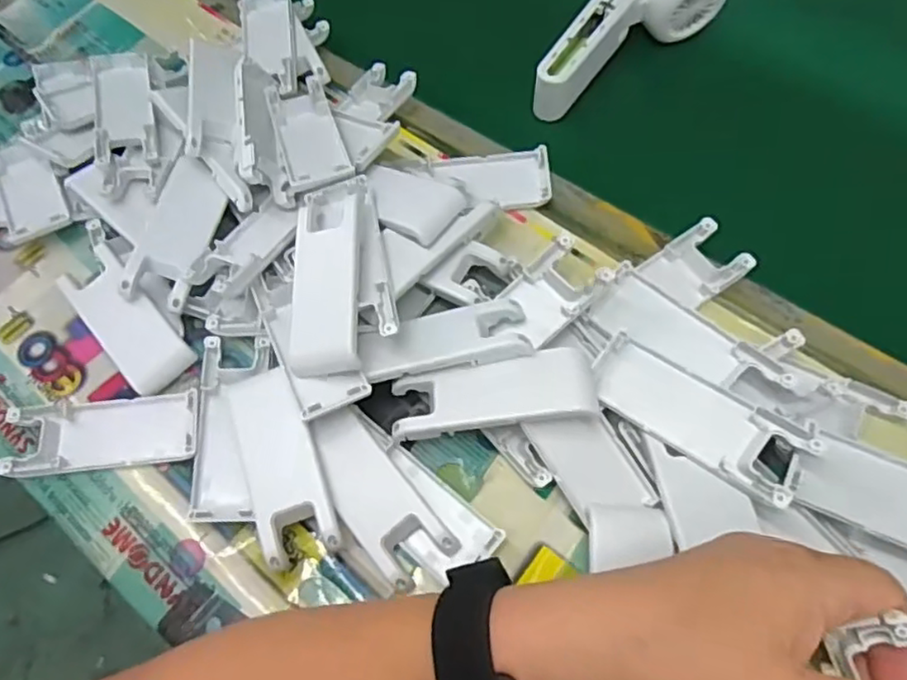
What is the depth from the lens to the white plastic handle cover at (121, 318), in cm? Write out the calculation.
Edge pixels: (86, 223), (193, 364)
True size across the view ≈ 10.6 cm
Size in pixels = sqrt((193 - 86)^2 + (364 - 223)^2) = 177 px
Focal length ≈ 660 px
Depth = focal length * true size / size in pixels = 660 * 10.6 / 177 = 39.5 cm
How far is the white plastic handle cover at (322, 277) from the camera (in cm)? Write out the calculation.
Edge pixels: (330, 186), (323, 376)
True size across the view ≈ 10.3 cm
Size in pixels = sqrt((330 - 323)^2 + (376 - 186)^2) = 190 px
Depth = focal length * true size / size in pixels = 660 * 10.3 / 190 = 35.8 cm
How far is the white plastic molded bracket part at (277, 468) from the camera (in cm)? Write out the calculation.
Edge pixels: (232, 382), (287, 566)
True size across the view ≈ 10.0 cm
Size in pixels = sqrt((287 - 232)^2 + (566 - 382)^2) = 192 px
Depth = focal length * true size / size in pixels = 660 * 10.0 / 192 = 34.4 cm
